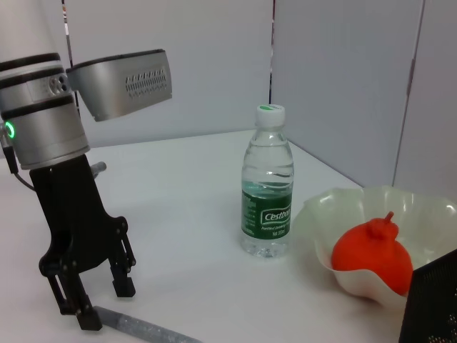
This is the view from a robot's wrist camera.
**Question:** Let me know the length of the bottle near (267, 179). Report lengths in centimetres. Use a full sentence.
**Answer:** The physical length of the bottle near (267, 179) comes to roughly 17.8 cm.

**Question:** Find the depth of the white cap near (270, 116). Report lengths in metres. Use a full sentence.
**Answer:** From where the picture was taken, the white cap near (270, 116) is about 0.454 m away.

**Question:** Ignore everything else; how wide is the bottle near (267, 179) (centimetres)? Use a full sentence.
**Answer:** From the image, the width of the bottle near (267, 179) is estimated at 5.6 cm.

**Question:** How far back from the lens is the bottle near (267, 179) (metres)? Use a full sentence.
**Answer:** In camera coordinates, the bottle near (267, 179) has a depth of 0.475 m.

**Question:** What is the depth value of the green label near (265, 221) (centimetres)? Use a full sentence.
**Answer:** The range from the camera to the green label near (265, 221) is 49.0 cm.

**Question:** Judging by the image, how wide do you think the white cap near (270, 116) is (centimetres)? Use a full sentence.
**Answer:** The white cap near (270, 116) measures 3.0 cm across.

